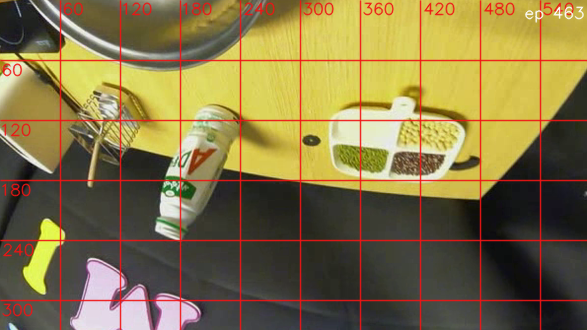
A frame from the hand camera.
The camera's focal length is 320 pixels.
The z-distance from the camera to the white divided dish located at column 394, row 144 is 354mm.
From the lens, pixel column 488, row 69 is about 230mm away.
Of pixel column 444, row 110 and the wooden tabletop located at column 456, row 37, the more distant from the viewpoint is pixel column 444, row 110.
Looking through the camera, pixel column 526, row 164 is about 510mm away.
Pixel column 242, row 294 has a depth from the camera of 577mm.
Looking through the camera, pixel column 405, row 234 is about 545mm away.
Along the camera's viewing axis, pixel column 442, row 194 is 513mm out.
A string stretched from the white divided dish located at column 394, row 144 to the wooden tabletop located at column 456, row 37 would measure 168mm.
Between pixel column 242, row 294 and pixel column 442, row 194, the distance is 432mm.
